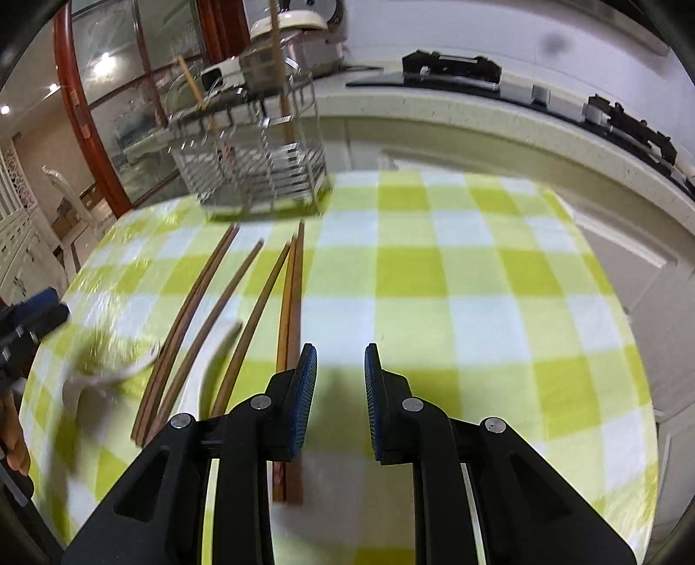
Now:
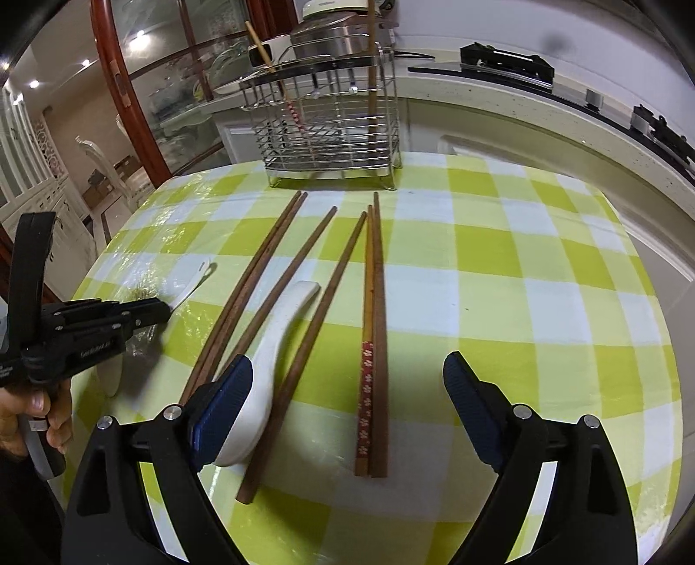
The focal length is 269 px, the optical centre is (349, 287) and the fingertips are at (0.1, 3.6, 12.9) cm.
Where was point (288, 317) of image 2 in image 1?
[209, 356]
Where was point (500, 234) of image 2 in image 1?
[427, 251]
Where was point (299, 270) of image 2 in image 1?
[226, 307]
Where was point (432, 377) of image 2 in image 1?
[344, 409]
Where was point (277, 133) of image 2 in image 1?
[207, 171]
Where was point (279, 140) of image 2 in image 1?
[210, 177]
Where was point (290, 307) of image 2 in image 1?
[212, 347]
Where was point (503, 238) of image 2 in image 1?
[430, 256]
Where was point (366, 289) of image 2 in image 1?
[281, 324]
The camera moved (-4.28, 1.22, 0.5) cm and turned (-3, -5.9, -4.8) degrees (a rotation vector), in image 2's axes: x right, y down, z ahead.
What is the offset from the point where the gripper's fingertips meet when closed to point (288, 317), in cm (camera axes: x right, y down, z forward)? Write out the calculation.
Same point in image 1: (209, 356)
Lens distortion: too large to triangulate
Estimated depth ≈ 17.6 cm
Right of the camera ≈ -4.1 cm
Down from the camera ≈ 2.1 cm
From the fingertips = (right, down, depth) - fingertips = (-4.1, 2.1, 17.6) - (0.1, 3.6, 12.9) = (-4.2, -1.5, 4.7) cm
Would the fingertips close on that exact spot? no
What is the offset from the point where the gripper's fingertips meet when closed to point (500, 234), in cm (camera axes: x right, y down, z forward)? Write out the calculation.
Same point in image 1: (427, 251)
Lens distortion: too large to triangulate
Estimated depth ≈ 21.2 cm
Right of the camera ≈ 13.7 cm
Down from the camera ≈ -4.8 cm
From the fingertips = (right, down, depth) - fingertips = (13.7, -4.8, 21.2) - (0.1, 3.6, 12.9) = (13.6, -8.4, 8.3) cm
Would the fingertips close on that exact spot? no
